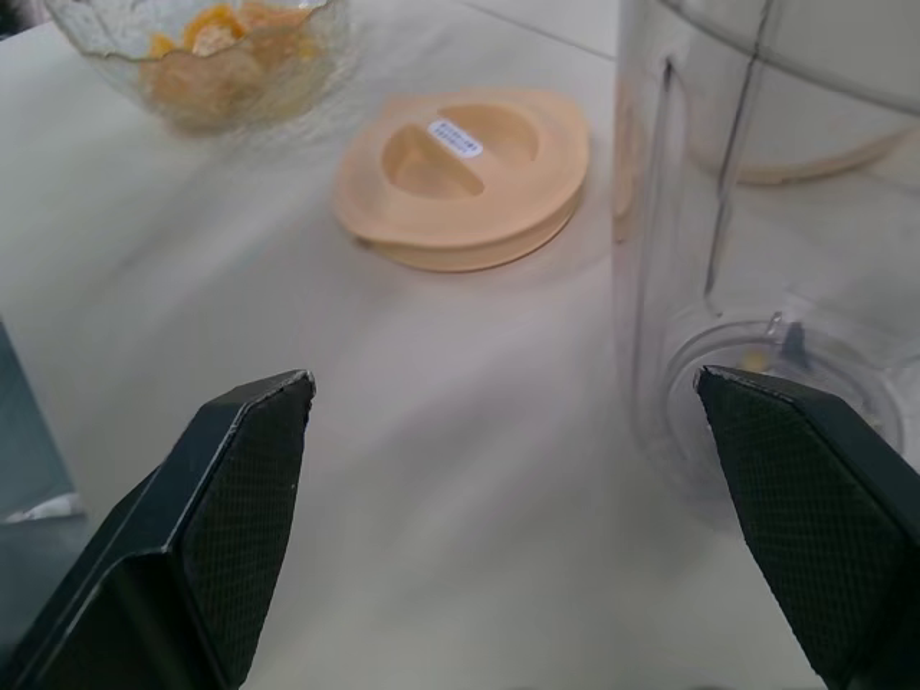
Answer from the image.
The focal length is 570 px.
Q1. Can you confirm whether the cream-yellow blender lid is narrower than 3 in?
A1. no

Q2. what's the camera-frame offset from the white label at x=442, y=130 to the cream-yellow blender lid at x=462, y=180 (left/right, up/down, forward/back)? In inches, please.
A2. 0.4 in right, then 1.1 in down, then 0.3 in back

